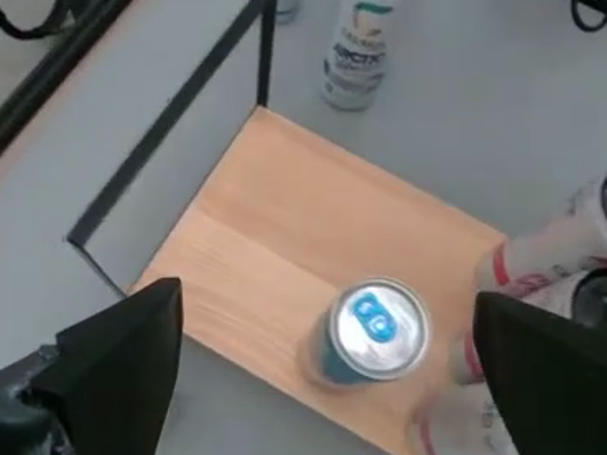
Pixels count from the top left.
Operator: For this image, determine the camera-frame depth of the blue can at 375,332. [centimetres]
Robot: 26 centimetres.
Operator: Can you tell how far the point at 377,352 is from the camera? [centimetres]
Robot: 26 centimetres.
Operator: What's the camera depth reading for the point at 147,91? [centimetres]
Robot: 49 centimetres.
